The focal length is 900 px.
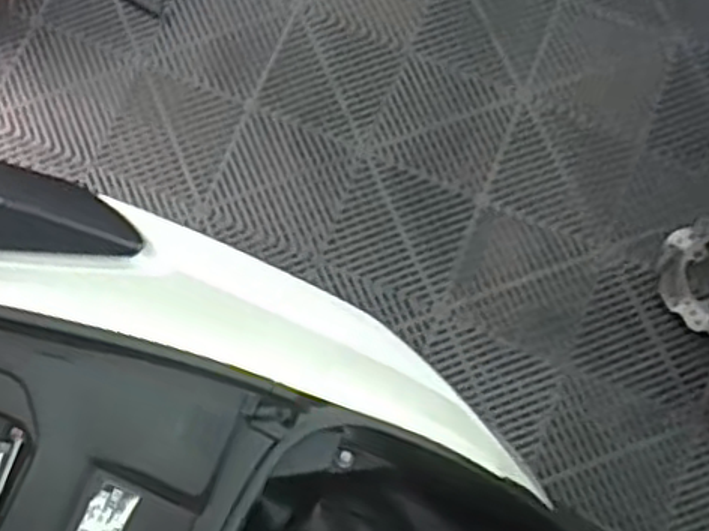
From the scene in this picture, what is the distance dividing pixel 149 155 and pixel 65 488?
3.116ft

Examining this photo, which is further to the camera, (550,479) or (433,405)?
(550,479)

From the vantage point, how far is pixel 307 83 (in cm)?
149.1

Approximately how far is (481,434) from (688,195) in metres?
0.989

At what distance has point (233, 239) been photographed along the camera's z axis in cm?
140.7

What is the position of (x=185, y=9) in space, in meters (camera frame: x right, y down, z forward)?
(-0.284, -0.428, 1.470)

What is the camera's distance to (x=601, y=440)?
1437mm

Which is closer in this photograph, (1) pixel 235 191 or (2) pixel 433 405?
(2) pixel 433 405

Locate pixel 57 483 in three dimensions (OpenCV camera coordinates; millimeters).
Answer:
(-180, 134, 526)

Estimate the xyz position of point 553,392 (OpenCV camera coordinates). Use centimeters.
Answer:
(27.4, 18.5, 143.8)

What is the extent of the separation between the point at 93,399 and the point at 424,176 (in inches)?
39.61

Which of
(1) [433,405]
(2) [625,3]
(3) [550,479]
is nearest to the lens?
(1) [433,405]

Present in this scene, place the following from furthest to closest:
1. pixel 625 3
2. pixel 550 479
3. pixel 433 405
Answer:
pixel 625 3
pixel 550 479
pixel 433 405

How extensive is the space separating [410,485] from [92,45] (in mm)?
1002

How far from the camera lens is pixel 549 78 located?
1.563m

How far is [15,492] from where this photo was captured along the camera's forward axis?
0.520 metres

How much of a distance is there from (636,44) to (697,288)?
41.1 centimetres

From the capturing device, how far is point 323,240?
1429mm

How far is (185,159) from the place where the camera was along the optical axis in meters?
1.418

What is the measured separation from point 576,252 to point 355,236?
0.334 meters

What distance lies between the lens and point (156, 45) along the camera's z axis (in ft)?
4.727

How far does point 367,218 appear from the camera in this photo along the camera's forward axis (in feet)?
4.754
